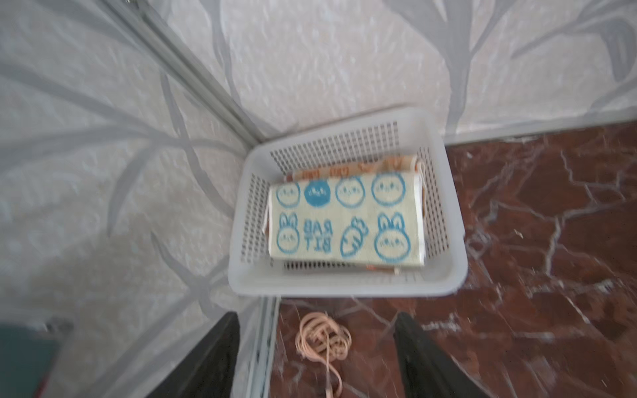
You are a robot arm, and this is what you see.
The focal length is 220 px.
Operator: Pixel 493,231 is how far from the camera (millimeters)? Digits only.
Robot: 349
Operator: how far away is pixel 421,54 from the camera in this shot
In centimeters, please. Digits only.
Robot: 32
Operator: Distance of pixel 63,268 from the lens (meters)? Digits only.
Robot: 0.23
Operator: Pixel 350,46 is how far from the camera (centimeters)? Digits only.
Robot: 32
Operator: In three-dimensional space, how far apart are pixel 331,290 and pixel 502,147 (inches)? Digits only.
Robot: 15
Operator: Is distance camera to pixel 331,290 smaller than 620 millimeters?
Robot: Yes
